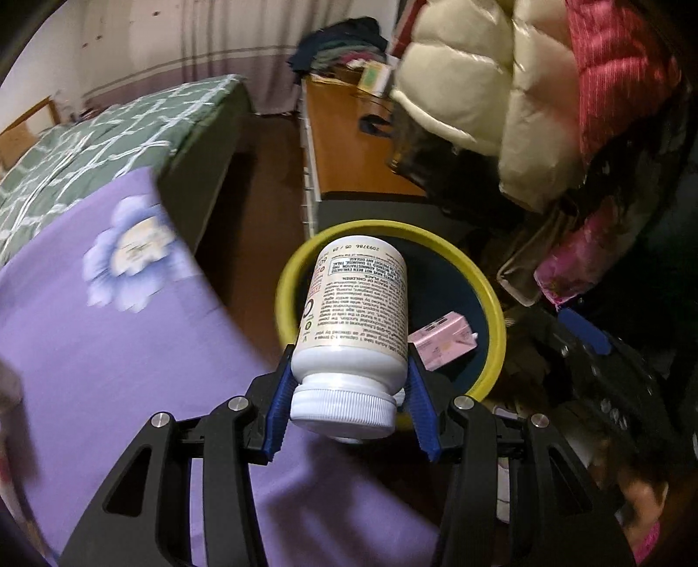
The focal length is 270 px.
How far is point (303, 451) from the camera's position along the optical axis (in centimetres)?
12.3

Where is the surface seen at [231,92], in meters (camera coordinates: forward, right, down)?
(1.169, -0.681, -1.156)

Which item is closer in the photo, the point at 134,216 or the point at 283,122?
the point at 134,216

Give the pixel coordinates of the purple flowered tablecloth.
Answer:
[109,349]

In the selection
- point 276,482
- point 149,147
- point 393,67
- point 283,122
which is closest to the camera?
point 276,482

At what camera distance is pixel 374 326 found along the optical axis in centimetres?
9.2

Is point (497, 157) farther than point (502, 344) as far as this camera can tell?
Yes

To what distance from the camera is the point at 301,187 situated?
1.579 meters

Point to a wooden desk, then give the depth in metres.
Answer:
(349, 144), 0.724 metres

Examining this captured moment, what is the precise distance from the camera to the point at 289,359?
100 millimetres

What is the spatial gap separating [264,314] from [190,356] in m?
0.927

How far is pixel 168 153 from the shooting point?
0.627 meters

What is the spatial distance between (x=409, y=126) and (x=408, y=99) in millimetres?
216

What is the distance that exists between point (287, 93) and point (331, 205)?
2.358 meters

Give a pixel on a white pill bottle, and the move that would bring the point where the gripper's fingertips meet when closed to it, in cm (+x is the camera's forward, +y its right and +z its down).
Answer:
(351, 332), offset (-4.1, 0.2, -2.0)

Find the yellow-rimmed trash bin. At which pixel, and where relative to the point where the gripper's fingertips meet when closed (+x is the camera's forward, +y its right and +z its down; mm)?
(495, 305), offset (133, 166, -14)

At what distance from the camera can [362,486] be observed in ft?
0.376

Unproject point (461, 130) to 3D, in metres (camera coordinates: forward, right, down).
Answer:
(0.279, 0.148, -0.201)

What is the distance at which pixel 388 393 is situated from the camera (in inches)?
3.48

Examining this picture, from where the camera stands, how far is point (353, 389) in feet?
0.261
